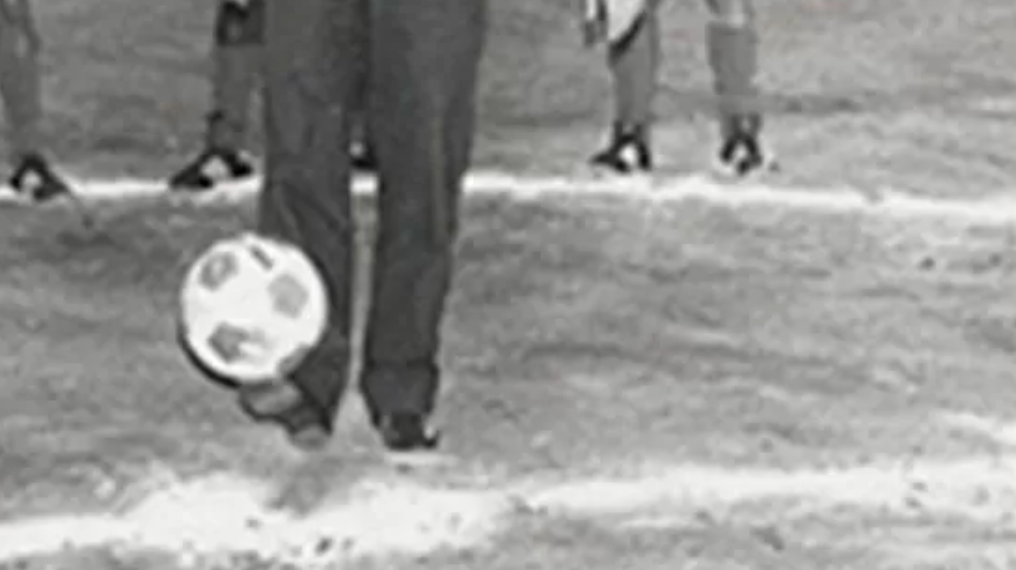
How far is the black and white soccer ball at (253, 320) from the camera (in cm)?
642.6
